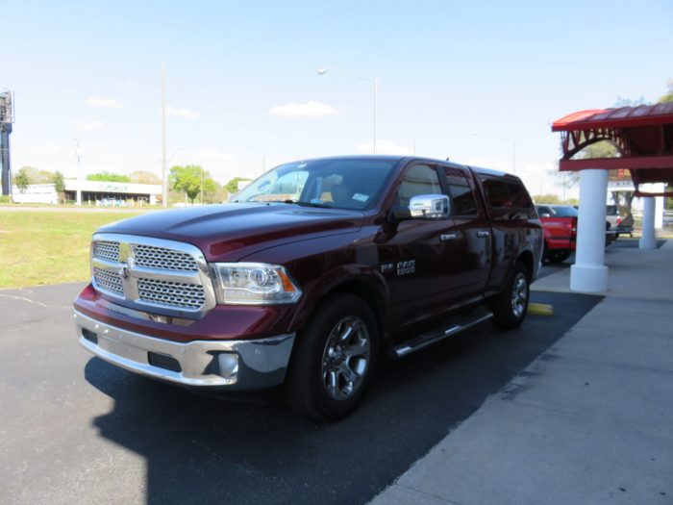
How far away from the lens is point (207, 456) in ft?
10.1

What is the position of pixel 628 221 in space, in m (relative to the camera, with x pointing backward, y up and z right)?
(-31.86, 1.92, 18.23)

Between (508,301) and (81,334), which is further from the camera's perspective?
(508,301)

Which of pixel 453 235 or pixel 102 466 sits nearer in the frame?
pixel 102 466

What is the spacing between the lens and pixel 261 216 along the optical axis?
11.6 ft

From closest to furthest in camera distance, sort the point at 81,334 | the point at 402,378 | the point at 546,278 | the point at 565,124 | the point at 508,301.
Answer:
the point at 81,334
the point at 402,378
the point at 508,301
the point at 565,124
the point at 546,278

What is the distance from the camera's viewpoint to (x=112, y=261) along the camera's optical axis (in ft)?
11.6

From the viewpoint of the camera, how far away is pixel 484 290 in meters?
5.44

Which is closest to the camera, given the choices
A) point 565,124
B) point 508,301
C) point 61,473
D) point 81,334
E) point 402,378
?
point 61,473

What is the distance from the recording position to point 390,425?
3514mm

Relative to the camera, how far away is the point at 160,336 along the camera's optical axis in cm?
304

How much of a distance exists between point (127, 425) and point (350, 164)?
275cm

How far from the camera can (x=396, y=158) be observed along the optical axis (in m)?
4.48

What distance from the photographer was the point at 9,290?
8.72 m

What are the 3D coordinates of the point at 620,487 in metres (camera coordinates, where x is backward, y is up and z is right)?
(-2.77, -1.27, 1.54)

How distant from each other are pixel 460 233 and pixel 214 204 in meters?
2.29

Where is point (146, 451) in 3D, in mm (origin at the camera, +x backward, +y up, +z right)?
(-3141, -1226, -1169)

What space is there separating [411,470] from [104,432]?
2.05 m

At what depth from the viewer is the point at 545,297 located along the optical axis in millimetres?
8891

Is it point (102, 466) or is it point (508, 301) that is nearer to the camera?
point (102, 466)

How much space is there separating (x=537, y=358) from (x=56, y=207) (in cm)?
4049

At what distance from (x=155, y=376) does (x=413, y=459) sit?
1629 millimetres

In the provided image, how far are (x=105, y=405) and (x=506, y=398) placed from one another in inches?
121
